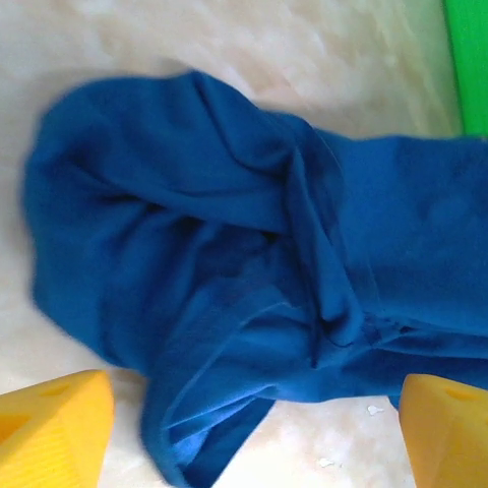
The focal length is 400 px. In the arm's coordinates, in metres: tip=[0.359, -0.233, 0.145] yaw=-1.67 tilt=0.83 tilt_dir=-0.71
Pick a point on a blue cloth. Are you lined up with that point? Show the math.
Blue cloth: pixel (247, 256)
Going straight down, the gripper lands at: (130, 358)
Error right in the image ≈ 0.052 m
Error up in the image ≈ 0.050 m
Image right, in the arm's axes = (cos(yaw), sin(yaw)) = (cos(-1.67), sin(-1.67)) = (-0.099, -0.995)
Image up, in the arm's axes = (-sin(yaw), cos(yaw)) = (0.995, -0.099)
Move = error right × image right + error up × image up = 0.052 × (-0.099, -0.995) + 0.050 × (0.995, -0.099) = (0.045, -0.057) m
Goal = tip + move = (0.359, -0.233) + (0.045, -0.057) = (0.404, -0.290) m
Distance to move = √(0.045² + (-0.057)²) = 0.073 m
Lined up (within 0.02 m)? 0.073 ≥ 0.02, so no
